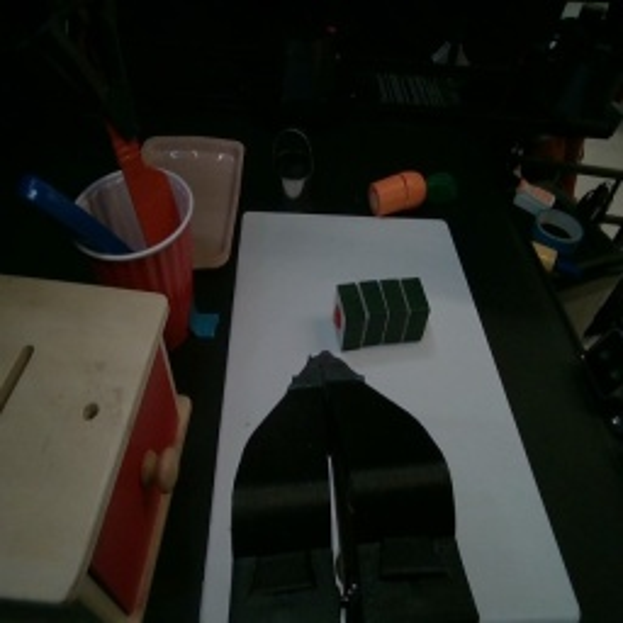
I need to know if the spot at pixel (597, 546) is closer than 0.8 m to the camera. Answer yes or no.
Yes.
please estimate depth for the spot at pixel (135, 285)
Roughly 0.307 m.
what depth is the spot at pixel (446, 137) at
Roughly 0.672 m.
